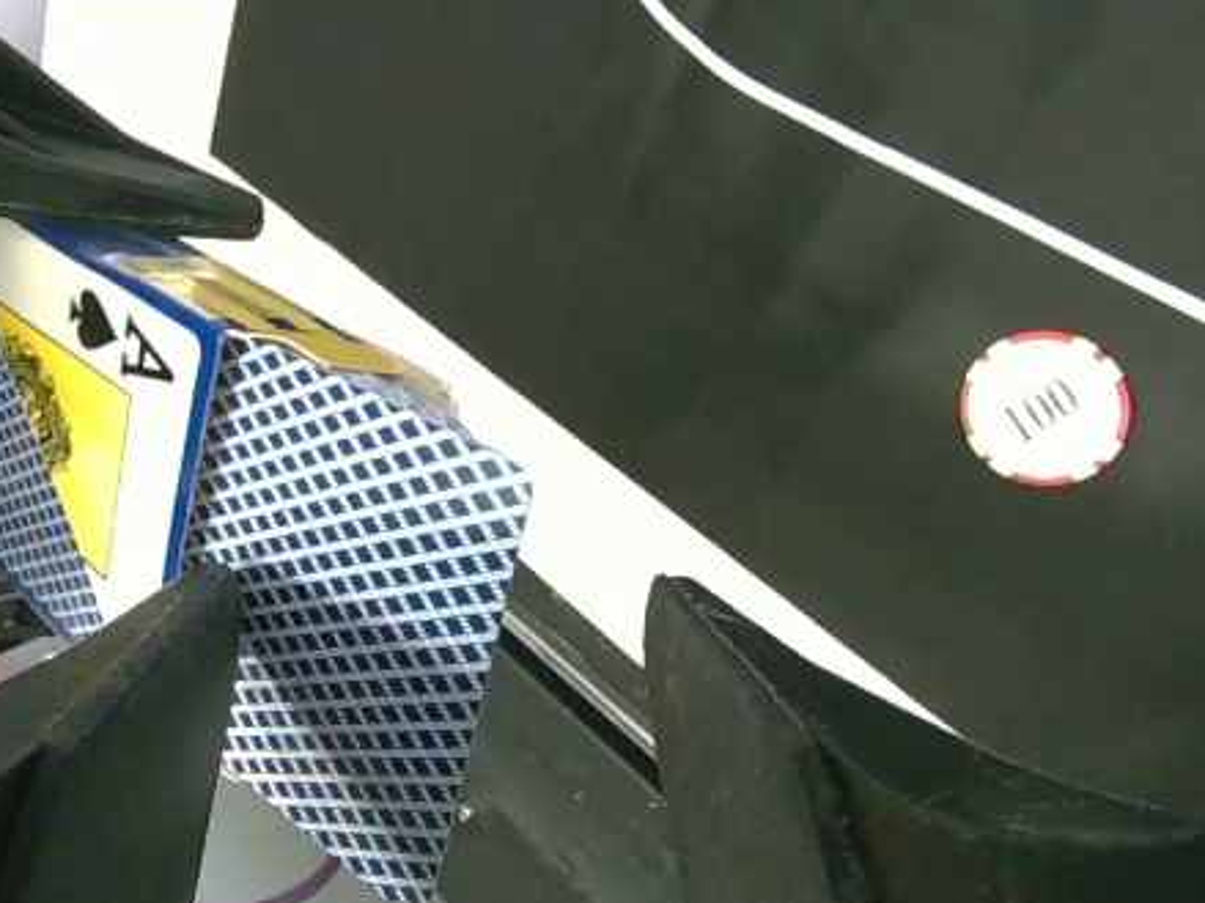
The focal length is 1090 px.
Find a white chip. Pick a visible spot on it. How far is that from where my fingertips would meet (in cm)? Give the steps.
Where the fingertips would meet: pixel (442, 593), depth ≈ 14.9 cm
White chip: pixel (1047, 407), depth ≈ 27.0 cm
Ahead = object depth - fingertip depth = 27.0 - 14.9 = 12.1 cm
Right of the fingertips ≈ 15.0 cm
Down from the fingertips ≈ -3.1 cm
Distance = √(ahead² + right² + down²) = √(12.1² + 15.0² + (-3.1)²) = 19.5 cm
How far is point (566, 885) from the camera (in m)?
0.42
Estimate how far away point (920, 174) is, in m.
0.28
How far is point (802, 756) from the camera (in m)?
0.08
